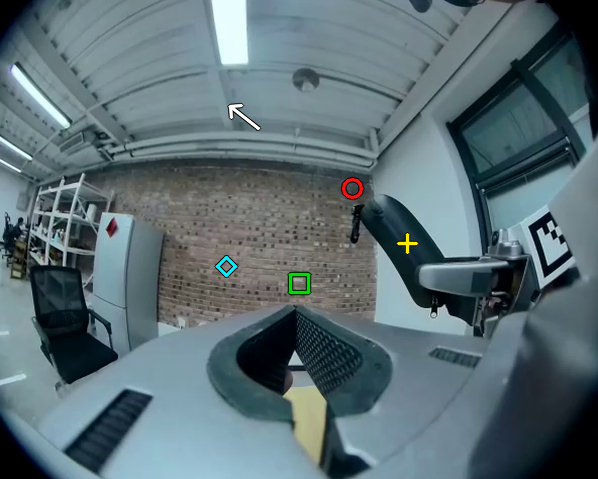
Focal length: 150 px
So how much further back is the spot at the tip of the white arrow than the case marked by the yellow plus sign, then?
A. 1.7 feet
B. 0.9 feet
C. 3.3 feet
C.
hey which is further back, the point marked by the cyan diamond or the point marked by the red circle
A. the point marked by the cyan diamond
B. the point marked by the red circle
B.
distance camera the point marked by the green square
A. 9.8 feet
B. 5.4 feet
B.
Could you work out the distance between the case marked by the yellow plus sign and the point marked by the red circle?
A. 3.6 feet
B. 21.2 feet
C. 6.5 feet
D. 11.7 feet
C.
